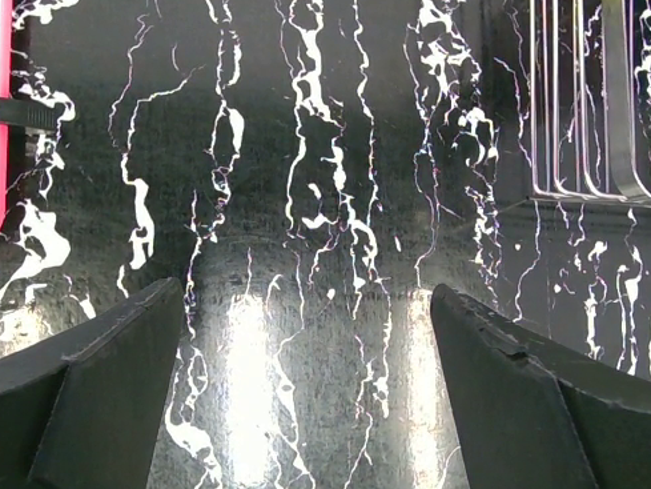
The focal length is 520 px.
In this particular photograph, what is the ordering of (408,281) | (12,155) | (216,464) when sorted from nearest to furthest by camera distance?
(12,155) → (216,464) → (408,281)

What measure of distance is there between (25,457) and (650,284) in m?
0.49

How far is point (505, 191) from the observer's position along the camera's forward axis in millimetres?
395

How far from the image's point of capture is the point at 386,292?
35.5 centimetres

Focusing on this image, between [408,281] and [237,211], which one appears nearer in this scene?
[237,211]

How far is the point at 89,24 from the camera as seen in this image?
11.66 inches

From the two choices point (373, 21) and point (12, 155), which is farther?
point (373, 21)

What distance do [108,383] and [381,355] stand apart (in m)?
0.27

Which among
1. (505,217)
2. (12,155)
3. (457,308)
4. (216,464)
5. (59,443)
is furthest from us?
(505,217)

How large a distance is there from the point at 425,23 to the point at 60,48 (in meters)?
0.25

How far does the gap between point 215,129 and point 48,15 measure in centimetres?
11.2

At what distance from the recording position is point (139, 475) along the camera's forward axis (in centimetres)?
11.5

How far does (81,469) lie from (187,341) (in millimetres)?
226

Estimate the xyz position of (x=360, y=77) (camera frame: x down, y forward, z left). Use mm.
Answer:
(-115, 356, -24)

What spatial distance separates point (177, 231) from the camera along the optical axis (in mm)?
308

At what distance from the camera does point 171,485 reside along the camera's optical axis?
0.30m

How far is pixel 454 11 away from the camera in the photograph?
15.26 inches

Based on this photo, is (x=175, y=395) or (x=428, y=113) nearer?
(x=175, y=395)

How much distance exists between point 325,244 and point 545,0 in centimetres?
27.9

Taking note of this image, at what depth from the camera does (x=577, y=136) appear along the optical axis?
16.67 inches

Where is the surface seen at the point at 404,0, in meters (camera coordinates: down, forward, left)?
(-0.177, 0.372, -0.057)

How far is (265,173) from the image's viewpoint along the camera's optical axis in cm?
32.9

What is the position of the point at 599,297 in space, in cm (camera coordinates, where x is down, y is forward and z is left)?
(4.3, 42.2, -22.1)
